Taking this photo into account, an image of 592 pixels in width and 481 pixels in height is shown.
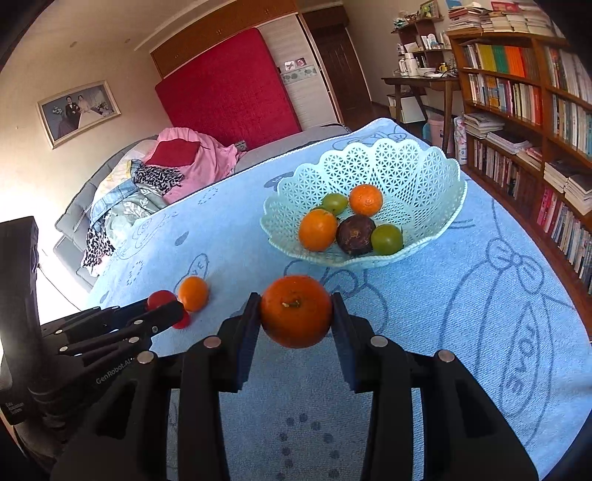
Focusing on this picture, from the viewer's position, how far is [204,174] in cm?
157.8

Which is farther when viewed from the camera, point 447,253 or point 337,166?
point 337,166

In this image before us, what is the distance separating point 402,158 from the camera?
0.844 feet

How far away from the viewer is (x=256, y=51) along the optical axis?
2148 millimetres

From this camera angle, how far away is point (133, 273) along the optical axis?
0.382 metres

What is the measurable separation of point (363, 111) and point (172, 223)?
4434mm

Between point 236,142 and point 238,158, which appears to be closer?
point 238,158

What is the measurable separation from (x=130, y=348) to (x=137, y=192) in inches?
51.72

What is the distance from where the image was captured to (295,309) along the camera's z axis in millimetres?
102

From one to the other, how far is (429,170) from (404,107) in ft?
8.920

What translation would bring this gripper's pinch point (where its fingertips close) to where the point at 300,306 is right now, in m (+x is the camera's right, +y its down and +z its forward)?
(0.002, -0.007, -0.027)

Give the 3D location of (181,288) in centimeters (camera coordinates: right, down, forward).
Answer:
(-13.5, 5.5, 24.8)

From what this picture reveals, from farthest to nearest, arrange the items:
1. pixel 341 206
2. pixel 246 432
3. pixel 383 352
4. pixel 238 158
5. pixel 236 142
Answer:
pixel 236 142 → pixel 238 158 → pixel 341 206 → pixel 246 432 → pixel 383 352

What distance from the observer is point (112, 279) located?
0.397 metres

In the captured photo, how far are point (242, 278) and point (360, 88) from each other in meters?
5.511

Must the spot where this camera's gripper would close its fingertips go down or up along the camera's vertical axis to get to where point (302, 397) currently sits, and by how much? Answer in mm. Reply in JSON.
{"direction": "down", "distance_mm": 81}

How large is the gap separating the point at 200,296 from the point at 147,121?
3263 millimetres

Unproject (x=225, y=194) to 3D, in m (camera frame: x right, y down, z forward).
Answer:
(-0.149, -0.106, 0.482)

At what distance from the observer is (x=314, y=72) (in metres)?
2.623

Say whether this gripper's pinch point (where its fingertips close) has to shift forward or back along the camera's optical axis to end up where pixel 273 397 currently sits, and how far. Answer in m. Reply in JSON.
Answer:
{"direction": "forward", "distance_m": 0.023}

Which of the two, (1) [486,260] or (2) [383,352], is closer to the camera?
(2) [383,352]

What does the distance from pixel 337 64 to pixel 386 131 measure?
16.761ft

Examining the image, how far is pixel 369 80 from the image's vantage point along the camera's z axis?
3.724 metres

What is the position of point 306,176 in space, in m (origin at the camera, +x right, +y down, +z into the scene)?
(0.019, -0.090, 0.302)

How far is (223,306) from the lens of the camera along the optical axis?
0.245m

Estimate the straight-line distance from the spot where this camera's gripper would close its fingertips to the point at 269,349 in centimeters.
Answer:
8.5

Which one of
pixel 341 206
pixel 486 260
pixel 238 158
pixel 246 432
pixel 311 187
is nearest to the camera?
pixel 246 432
